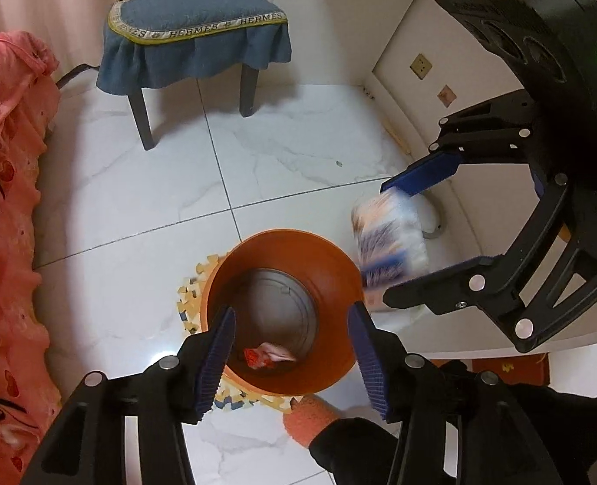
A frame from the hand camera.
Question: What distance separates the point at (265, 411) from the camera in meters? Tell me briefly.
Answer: Seen from the camera, the point at (265, 411) lies at a depth of 0.545 metres.

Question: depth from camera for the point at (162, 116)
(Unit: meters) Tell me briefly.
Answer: The estimated depth of the point at (162, 116) from the camera is 0.766 metres.

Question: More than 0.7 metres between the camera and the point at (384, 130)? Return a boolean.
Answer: true

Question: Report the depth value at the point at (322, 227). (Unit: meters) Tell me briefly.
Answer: The point at (322, 227) lies at roughly 0.758 metres from the camera.

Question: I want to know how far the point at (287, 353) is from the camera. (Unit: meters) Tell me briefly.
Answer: Seen from the camera, the point at (287, 353) lies at a depth of 0.513 metres.

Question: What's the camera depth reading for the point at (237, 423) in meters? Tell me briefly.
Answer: The depth of the point at (237, 423) is 0.520 metres.

